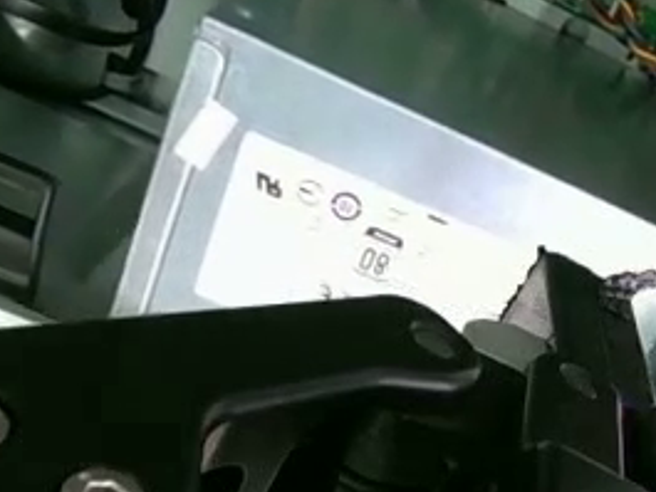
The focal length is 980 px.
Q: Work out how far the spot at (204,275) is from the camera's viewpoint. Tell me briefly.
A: Looks like 232 mm.
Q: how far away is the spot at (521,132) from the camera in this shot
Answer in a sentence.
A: The depth is 225 mm.
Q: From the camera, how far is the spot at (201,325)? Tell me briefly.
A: Approximately 101 mm.
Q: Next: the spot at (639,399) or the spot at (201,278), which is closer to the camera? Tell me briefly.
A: Looks like the spot at (639,399).
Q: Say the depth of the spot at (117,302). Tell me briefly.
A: Roughly 240 mm.
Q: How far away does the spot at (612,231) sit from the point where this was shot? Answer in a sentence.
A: I'd say 209 mm.
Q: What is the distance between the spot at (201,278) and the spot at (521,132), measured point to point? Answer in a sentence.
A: I'd say 80 mm.
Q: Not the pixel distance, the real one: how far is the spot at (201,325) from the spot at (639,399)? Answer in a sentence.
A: It comes to 59 mm.
